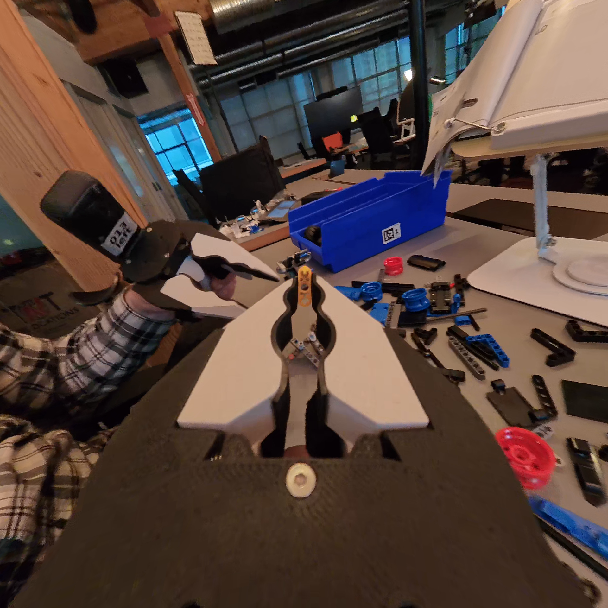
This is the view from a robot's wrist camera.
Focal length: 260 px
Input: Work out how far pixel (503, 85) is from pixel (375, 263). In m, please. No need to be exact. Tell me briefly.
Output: Straight-line distance, pixel (503, 85) to pixel (375, 263): 0.27 meters.
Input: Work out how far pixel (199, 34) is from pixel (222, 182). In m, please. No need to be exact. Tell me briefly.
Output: Straight-line distance, pixel (199, 34) to pixel (222, 182): 1.96 meters.
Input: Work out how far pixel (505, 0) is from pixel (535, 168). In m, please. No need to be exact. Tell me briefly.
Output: Straight-line distance, pixel (505, 0) to pixel (535, 168): 2.27 meters.
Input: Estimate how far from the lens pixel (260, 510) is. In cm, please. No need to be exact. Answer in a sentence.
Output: Relative to the camera, pixel (260, 510) sits at a depth of 5 centimeters.
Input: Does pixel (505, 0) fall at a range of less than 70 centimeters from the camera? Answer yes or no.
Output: no
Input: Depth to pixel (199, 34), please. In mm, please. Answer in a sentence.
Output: Pixel (199, 34) sits 2089 millimeters from the camera.
